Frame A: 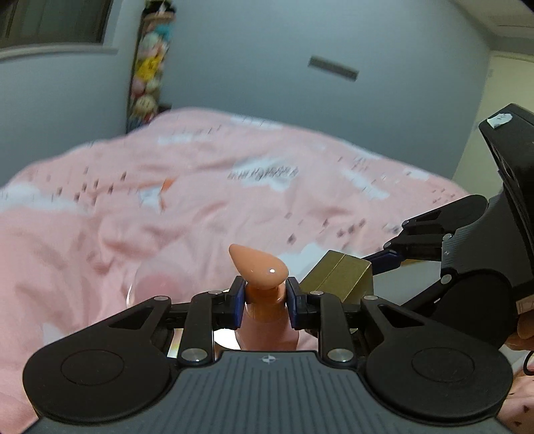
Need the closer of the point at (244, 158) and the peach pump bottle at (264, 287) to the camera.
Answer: peach pump bottle at (264, 287)
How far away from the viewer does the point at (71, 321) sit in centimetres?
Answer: 16.9
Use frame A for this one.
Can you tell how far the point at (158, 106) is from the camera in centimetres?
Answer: 184.5
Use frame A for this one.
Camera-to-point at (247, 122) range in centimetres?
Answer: 111.5
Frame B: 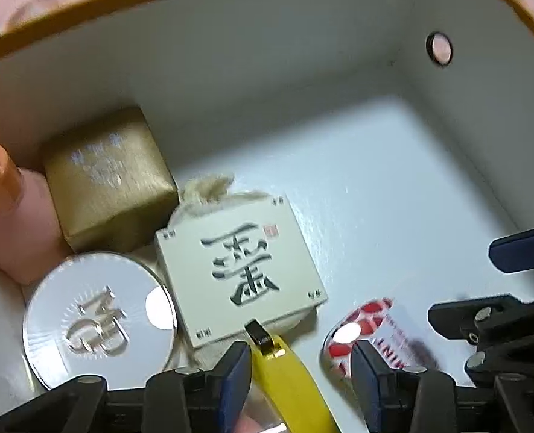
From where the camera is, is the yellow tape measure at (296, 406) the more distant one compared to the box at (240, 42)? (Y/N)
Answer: N
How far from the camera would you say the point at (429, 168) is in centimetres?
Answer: 27.6
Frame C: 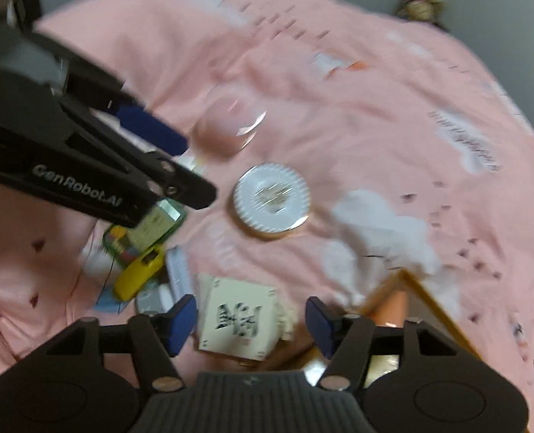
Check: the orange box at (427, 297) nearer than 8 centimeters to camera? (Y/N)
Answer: N
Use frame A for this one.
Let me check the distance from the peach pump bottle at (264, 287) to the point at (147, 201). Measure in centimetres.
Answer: 36.4
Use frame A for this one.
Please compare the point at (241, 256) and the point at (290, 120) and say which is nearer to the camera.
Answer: point at (241, 256)
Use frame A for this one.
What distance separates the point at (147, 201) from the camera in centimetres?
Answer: 41.0
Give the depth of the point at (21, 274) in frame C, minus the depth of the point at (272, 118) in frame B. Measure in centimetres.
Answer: -11.2
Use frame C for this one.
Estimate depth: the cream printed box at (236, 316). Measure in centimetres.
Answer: 22.7
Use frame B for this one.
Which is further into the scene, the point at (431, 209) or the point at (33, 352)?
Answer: point at (431, 209)
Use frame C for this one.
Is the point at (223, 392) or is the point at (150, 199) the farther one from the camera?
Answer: point at (150, 199)
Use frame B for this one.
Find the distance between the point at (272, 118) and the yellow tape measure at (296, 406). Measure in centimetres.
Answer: 18.0
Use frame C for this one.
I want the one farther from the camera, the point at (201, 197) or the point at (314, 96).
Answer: point at (314, 96)
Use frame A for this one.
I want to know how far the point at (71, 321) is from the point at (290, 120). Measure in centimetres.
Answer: 207.3
